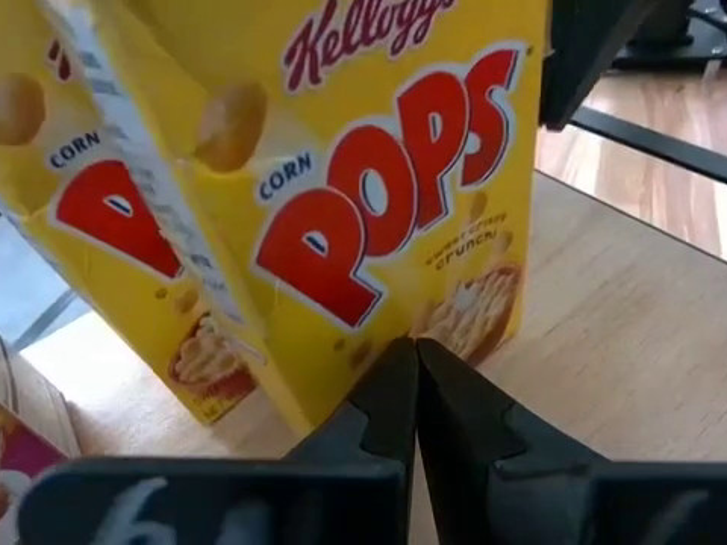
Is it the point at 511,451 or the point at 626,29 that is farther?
the point at 626,29

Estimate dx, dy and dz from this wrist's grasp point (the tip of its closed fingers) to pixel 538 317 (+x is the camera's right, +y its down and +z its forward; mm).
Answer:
(42, -6, 43)

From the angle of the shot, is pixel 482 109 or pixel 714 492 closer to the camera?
pixel 714 492

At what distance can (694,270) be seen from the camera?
0.15 m

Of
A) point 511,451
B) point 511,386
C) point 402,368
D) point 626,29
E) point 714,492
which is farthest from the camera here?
point 511,386

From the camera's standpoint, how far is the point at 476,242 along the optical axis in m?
0.11

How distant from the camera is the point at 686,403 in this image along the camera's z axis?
0.411ft

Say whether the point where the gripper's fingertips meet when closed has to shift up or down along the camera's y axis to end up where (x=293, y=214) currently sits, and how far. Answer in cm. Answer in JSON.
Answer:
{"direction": "up", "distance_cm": 2.9}

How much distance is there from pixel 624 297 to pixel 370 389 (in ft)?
0.36

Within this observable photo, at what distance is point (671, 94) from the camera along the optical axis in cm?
49.2

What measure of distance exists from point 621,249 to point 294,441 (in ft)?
0.41

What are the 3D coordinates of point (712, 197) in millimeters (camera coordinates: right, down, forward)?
(277, -60, 380)

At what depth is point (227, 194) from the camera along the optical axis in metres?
0.07

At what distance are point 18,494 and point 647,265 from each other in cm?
19.3

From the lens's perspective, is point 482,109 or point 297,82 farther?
point 482,109

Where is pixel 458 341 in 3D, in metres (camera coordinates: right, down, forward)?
(0.024, 0.018, 0.125)

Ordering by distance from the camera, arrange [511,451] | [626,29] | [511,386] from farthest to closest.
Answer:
[511,386]
[626,29]
[511,451]

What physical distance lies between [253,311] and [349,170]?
0.03 metres

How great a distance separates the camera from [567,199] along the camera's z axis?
0.19 m

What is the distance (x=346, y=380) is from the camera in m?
0.10

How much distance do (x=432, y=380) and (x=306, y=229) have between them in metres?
0.03

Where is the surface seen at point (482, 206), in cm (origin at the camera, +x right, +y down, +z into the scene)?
(2.5, -1.4, 10.4)

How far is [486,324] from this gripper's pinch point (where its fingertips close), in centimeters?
3.0

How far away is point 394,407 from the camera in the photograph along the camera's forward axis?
72mm

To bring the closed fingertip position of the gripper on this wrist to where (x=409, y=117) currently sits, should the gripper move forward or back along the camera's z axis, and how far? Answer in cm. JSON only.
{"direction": "back", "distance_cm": 2.9}

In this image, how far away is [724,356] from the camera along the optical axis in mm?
132

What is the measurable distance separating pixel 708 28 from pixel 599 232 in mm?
499
